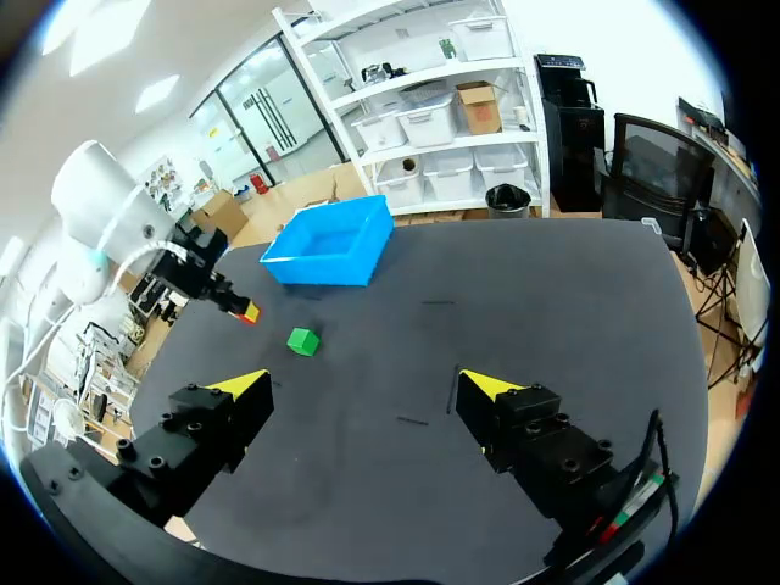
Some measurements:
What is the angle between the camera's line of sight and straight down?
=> 45 degrees.
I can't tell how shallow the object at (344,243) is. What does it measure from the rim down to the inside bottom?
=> 0.068 meters.
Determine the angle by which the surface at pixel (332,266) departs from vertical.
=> 2 degrees.
